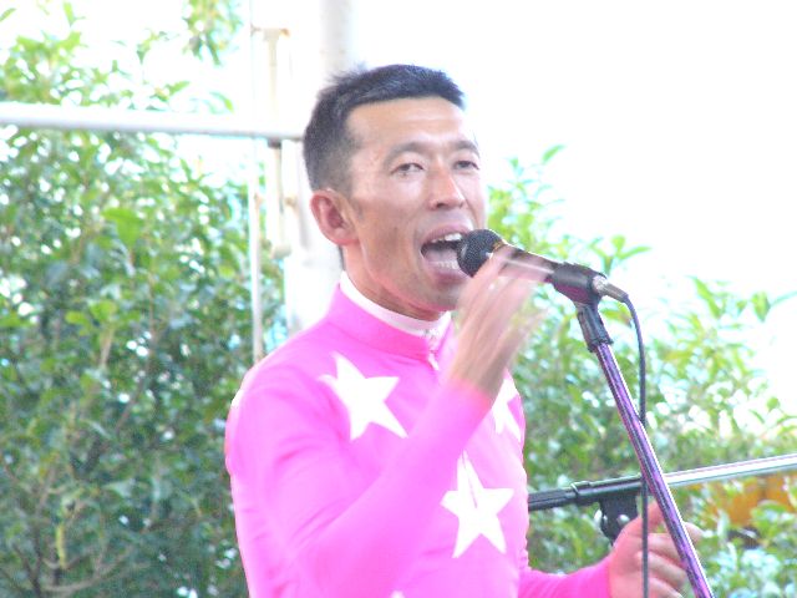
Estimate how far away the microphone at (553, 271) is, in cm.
870.0
